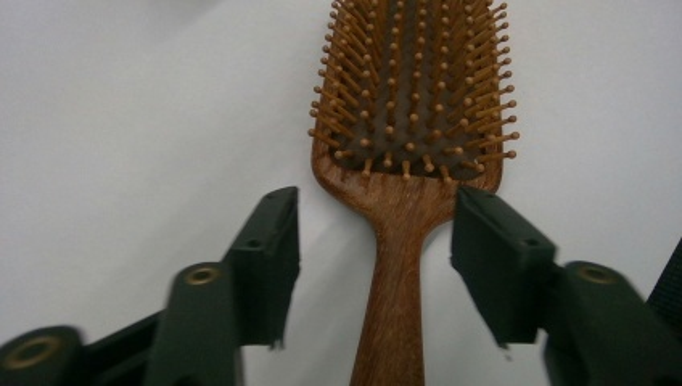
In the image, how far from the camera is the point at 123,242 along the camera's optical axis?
0.16 meters

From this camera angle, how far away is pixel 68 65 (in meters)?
0.20

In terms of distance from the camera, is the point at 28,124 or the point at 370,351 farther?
the point at 28,124

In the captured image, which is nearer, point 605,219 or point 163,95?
point 605,219

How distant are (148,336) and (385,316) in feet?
0.27

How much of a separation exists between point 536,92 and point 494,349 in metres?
0.13

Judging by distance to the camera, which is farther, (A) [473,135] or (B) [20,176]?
(B) [20,176]

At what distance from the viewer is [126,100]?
0.619ft

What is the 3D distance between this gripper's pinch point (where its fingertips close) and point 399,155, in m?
0.04

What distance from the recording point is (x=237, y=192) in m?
0.16

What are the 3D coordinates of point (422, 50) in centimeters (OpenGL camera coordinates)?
(3.9, 6.8, -16.7)

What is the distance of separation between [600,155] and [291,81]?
0.519ft

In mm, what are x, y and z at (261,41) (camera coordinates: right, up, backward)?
(-47, 88, -202)

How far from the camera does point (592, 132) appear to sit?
17.0 cm

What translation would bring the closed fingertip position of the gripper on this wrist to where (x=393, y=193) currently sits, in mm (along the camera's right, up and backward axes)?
(12, 7, -33)

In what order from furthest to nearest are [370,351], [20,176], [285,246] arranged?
[20,176]
[370,351]
[285,246]

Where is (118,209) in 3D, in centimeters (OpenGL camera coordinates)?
(-10.5, -0.8, -16.3)

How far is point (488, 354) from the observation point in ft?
0.44

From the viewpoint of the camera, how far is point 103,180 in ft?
0.56

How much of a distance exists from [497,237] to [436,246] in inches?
3.06

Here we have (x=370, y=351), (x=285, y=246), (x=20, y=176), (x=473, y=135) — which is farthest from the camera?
(x=20, y=176)

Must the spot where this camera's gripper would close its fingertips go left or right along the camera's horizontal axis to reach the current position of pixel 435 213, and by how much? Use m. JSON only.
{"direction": "right", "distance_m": 0.029}

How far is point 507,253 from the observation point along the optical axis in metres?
0.07

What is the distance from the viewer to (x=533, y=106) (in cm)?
17.7

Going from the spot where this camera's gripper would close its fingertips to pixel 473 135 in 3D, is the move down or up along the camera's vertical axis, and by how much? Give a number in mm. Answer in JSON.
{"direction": "up", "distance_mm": 32}

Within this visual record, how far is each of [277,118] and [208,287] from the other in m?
0.13

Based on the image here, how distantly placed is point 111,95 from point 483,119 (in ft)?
0.63
